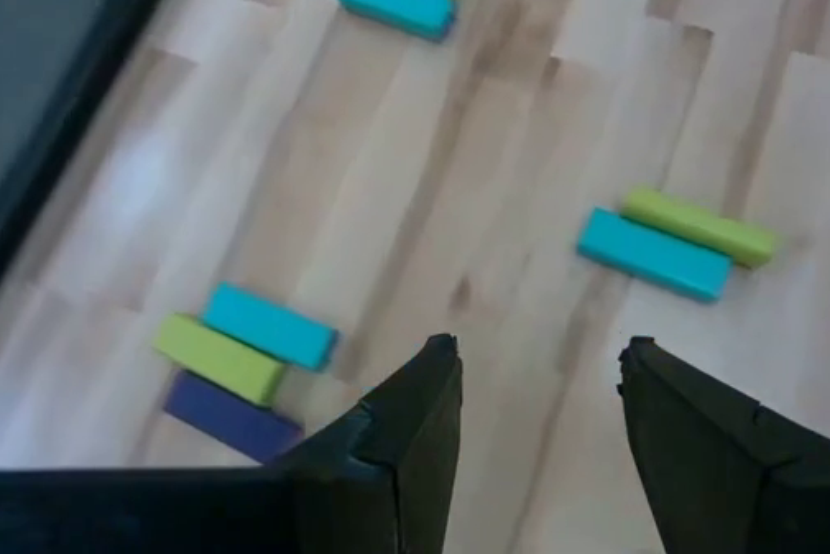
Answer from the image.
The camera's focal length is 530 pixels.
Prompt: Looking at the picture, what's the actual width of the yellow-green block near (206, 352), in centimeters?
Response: 2.4 centimeters.

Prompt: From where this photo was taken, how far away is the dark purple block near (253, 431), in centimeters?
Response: 27.8 centimeters.

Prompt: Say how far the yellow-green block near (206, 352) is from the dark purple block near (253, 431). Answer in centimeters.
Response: 5.2 centimeters.

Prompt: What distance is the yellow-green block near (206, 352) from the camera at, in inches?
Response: 11.5 inches.

